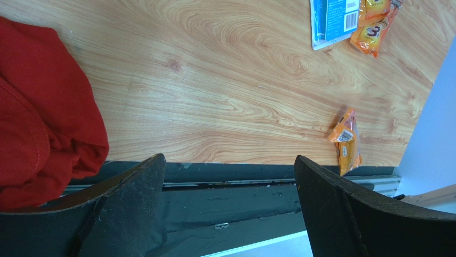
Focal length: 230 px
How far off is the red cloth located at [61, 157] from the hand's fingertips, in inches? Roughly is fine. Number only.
5
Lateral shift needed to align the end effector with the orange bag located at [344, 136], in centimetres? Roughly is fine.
right: 21
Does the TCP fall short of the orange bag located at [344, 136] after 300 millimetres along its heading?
No.
